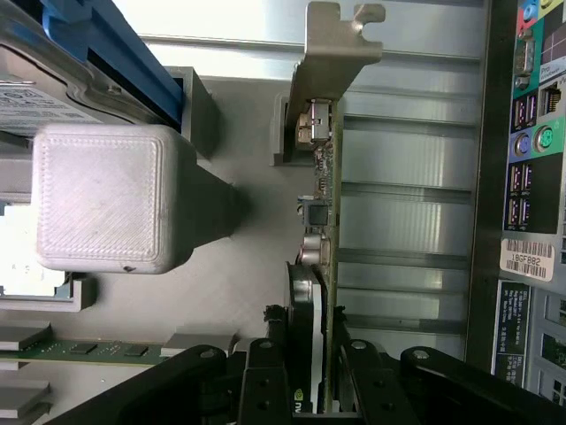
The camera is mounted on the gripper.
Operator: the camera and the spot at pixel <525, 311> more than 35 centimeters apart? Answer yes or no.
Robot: No
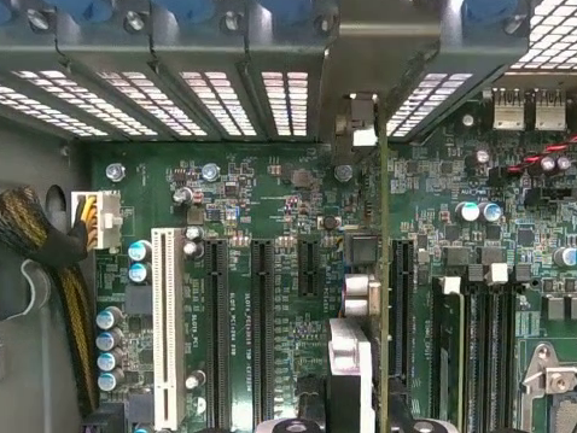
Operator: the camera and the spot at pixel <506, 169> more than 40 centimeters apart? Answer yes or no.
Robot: No
